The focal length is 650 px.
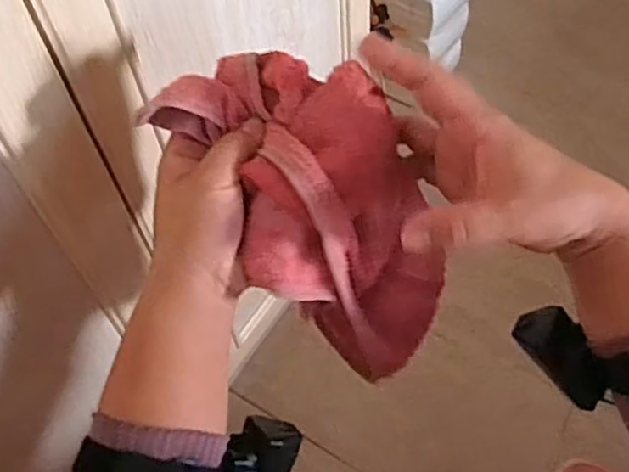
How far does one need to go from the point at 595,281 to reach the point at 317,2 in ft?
1.422

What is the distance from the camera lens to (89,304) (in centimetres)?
56.4

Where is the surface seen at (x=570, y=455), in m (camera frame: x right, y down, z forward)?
(0.323, 0.276, 0.832)

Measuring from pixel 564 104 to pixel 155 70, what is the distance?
977mm

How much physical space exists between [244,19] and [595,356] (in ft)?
1.308

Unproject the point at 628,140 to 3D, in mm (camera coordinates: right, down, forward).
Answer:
(587, -178, 1196)

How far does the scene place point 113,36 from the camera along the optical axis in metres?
0.447

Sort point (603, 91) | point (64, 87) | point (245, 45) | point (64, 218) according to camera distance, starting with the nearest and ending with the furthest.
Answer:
point (64, 87)
point (64, 218)
point (245, 45)
point (603, 91)

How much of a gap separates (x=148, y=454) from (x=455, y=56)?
1.044m

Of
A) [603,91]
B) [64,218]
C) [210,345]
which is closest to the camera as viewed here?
[210,345]

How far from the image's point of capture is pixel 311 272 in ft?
1.268

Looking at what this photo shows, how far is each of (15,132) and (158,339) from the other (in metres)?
0.166

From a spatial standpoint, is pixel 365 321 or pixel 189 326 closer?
pixel 189 326

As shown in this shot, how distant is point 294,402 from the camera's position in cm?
96.1

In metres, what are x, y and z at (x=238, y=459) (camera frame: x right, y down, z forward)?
(-0.043, 0.127, 0.382)

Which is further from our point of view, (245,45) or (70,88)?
(245,45)

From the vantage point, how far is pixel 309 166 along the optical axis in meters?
0.369

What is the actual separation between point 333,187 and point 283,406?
2.127 ft

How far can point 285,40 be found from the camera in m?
0.643

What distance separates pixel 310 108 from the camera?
376 mm

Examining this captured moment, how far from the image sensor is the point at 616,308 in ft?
1.166

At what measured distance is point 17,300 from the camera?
497 millimetres

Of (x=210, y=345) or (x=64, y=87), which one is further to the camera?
(x=64, y=87)
